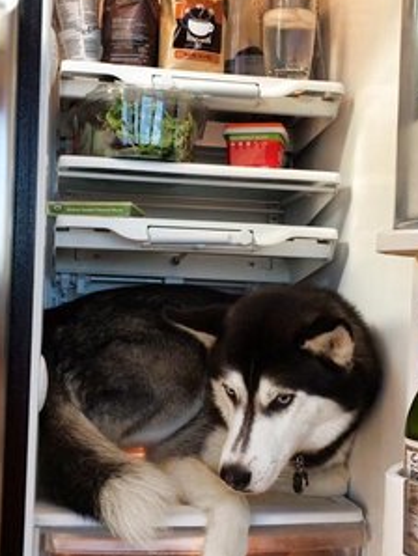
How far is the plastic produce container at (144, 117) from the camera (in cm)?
108.5
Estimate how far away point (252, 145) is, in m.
1.178
